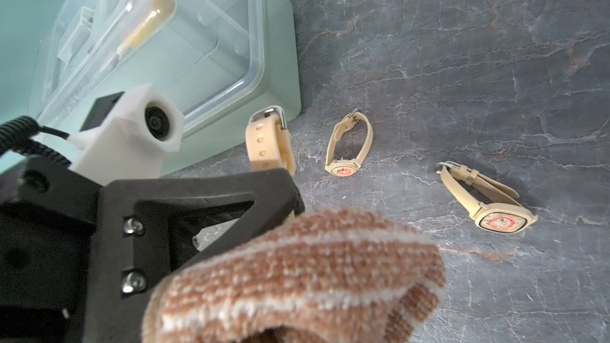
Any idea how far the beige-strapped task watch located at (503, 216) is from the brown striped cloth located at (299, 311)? about 8.8 inches
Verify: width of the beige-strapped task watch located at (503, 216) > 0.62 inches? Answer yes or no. yes
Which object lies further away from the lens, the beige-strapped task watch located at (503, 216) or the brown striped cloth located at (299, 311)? the beige-strapped task watch
